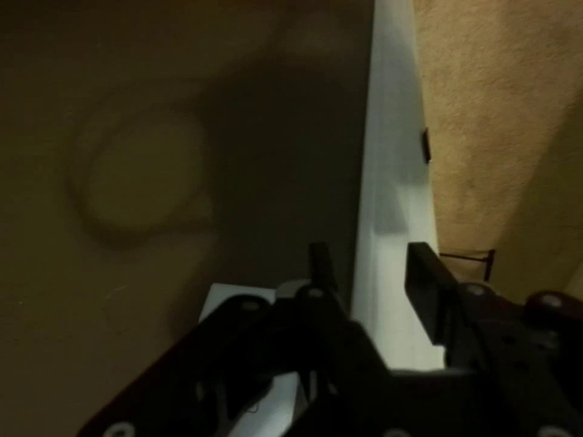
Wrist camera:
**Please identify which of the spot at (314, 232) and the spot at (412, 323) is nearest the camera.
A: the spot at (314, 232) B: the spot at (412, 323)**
B

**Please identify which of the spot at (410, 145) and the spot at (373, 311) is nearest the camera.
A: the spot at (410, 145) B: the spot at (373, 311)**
B

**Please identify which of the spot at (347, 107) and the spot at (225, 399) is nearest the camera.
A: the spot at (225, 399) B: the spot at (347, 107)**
A

